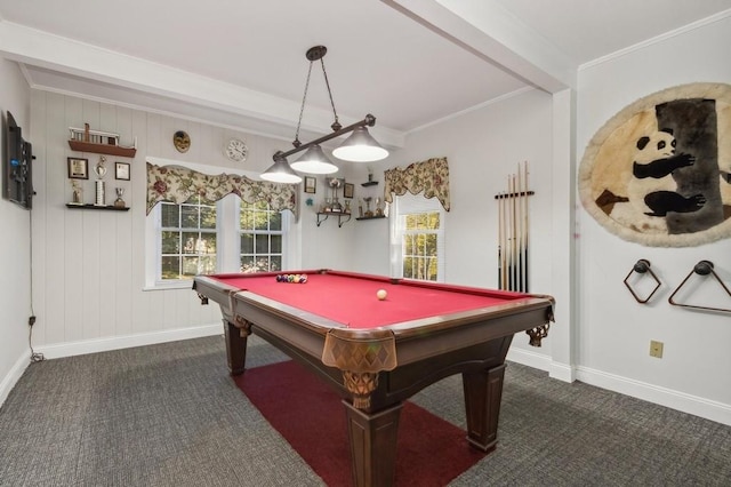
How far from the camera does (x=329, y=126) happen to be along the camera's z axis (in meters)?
3.96

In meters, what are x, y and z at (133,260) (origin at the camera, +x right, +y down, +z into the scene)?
(-2.47, 0.18, 3.74)

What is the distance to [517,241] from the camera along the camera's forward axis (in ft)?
11.0

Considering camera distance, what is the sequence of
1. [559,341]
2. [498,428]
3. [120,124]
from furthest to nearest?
[120,124], [559,341], [498,428]

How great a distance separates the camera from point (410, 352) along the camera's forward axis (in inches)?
49.2

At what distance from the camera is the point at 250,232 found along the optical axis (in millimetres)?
4609

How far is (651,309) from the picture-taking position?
256 cm

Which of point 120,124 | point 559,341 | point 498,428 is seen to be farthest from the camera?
point 120,124

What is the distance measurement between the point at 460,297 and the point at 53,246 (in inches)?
148

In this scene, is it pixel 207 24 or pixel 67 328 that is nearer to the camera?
pixel 207 24

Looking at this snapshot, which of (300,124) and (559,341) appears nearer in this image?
(559,341)

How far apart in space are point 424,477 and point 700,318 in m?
2.17

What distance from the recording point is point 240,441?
1973 mm

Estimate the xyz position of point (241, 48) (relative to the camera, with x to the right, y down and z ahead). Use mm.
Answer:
(-948, -1490, 2695)

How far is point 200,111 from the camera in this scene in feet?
12.6

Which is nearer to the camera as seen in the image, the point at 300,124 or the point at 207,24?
the point at 207,24

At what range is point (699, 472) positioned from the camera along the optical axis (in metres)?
1.72

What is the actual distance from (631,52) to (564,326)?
2.16 meters

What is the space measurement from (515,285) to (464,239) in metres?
0.75

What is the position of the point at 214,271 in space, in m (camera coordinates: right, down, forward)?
(-1.87, 0.35, 4.35)

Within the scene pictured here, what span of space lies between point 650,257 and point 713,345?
65cm

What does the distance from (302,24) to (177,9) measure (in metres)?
0.78

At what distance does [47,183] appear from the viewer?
10.9ft
